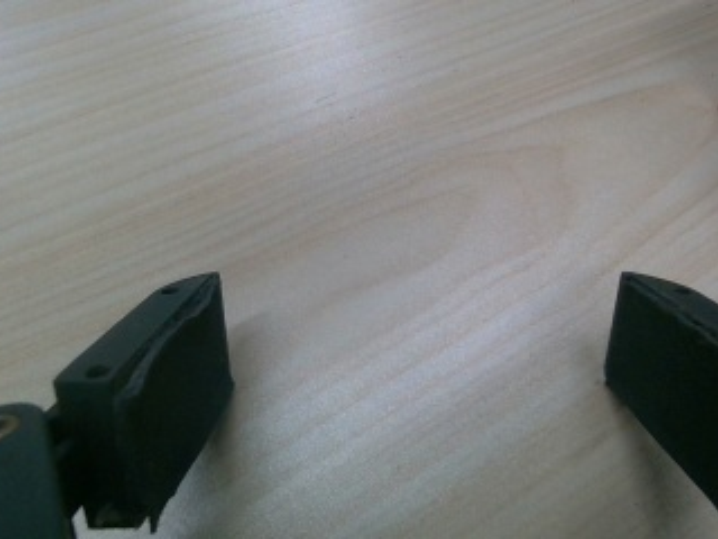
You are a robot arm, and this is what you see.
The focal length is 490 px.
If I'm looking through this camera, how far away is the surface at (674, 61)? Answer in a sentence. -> Relative to the camera, the surface at (674, 61) sits at a depth of 0.149 meters.
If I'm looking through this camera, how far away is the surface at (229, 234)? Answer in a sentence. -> Relative to the camera, the surface at (229, 234) sits at a depth of 0.122 meters.
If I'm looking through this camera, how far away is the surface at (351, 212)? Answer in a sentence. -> Relative to the camera, the surface at (351, 212) sits at a depth of 0.125 meters.
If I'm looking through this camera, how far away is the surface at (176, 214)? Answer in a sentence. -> Relative to the camera, the surface at (176, 214) sits at a depth of 0.125 meters.
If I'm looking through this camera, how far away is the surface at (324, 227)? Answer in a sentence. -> Relative to the camera, the surface at (324, 227) sits at a depth of 0.123 meters.
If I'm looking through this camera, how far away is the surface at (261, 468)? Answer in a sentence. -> Relative to the camera, the surface at (261, 468) sits at a depth of 0.096 meters.
